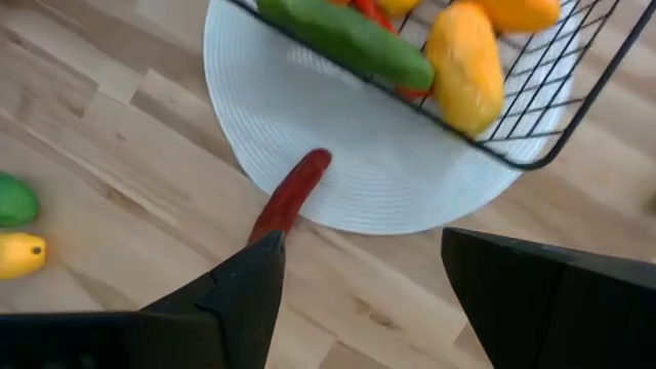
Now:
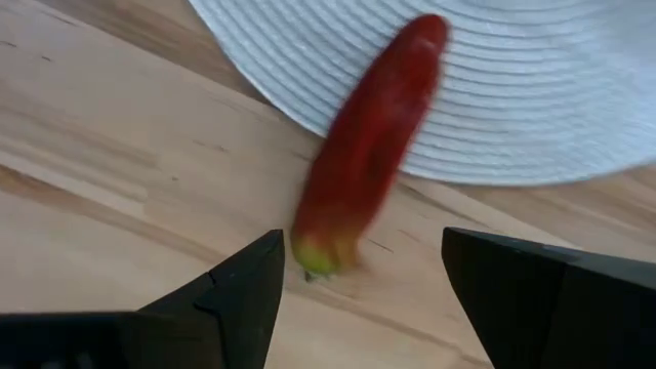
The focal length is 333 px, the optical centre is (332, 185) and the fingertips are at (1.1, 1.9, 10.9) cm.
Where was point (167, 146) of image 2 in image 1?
[197, 190]
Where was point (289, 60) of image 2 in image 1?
[260, 158]
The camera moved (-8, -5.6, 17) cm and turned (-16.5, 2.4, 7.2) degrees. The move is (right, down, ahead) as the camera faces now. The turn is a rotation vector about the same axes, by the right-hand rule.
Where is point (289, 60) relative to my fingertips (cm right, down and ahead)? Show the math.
Same point in image 1: (260, 158)
Lens distortion: small
With the camera's turn undone = (260, 158) rotated by (16.5, -2.4, -7.2) degrees = (231, 67)
Disparity in x = 231 - 289 = -58 px
Pixels from centre = 231 - 332 = -101 px
Depth = (focal length · move right - pixels from centre · move ahead) / disparity = (333 · (-8) - (-101) · 17) / (-58) = (-2664 - (-1717)) / (-58) = -947 / (-58) = 16.3 cm
Right of the camera = (x - centre x) · depth / focal length = (289 - 332) · 16.3 / 333 = -2.1 cm
Down from the camera = (y - centre y) · depth / focal length = (60 - 185) · 16.3 / 333 = -6.1 cm
Offset = (right, down, depth) - fingertips = (-2.1, -6.1, 16.3) - (1.1, 1.9, 10.9) = (-3.2, -8.0, 5.4) cm
If I closed now, would that point be between the fingertips? no
